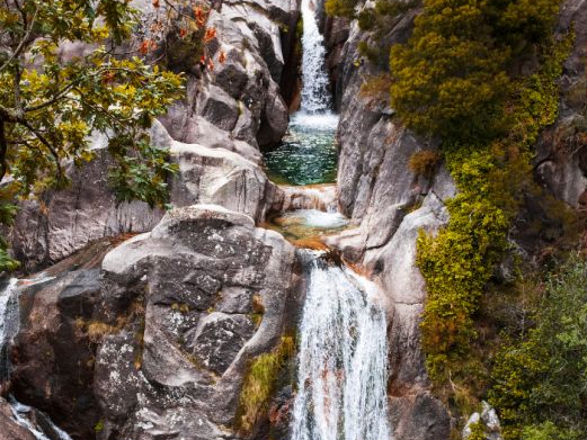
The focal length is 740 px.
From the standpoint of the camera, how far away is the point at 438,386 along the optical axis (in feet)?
55.3

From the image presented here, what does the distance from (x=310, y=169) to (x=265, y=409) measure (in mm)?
11600

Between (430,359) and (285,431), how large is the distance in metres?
3.70

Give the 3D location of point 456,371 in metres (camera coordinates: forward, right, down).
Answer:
(16.96, 3.64, 3.49)

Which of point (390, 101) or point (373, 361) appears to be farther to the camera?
point (390, 101)

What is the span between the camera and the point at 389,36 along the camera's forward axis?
72.7ft

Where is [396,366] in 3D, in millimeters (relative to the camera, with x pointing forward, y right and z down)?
(17543, 2374, 3495)

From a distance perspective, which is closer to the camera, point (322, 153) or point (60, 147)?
point (60, 147)

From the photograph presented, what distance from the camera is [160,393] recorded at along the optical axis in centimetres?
1630

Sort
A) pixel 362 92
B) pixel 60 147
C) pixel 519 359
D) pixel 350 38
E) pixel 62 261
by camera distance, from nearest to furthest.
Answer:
pixel 60 147 → pixel 519 359 → pixel 62 261 → pixel 362 92 → pixel 350 38

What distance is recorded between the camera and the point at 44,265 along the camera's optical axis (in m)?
19.7

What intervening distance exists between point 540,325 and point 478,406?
2.19 metres

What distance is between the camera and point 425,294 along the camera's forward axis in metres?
18.1

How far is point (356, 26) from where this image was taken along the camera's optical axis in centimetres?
2782

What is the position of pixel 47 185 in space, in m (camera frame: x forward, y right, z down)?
(8.90, -3.01, -0.42)

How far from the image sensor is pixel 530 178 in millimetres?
18535

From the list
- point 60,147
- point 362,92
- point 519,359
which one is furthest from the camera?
point 362,92

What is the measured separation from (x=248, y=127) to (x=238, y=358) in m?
10.3

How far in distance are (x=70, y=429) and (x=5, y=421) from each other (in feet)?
7.10

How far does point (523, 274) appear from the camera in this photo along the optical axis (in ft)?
59.4

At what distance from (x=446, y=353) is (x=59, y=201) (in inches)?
440

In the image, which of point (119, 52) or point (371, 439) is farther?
point (119, 52)

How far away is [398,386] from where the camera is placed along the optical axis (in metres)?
17.2
